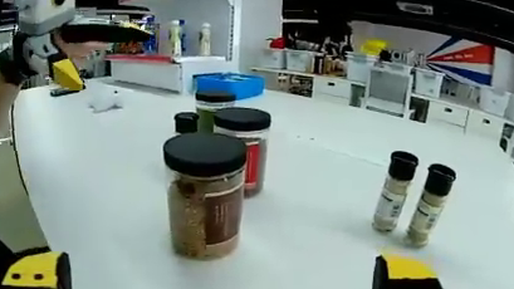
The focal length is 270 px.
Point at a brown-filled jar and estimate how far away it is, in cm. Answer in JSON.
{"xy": [205, 162], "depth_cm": 23.1}
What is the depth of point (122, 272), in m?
0.238
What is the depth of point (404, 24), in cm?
549.6
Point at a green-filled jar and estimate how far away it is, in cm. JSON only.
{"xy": [211, 102], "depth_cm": 52.6}
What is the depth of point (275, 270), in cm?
25.3
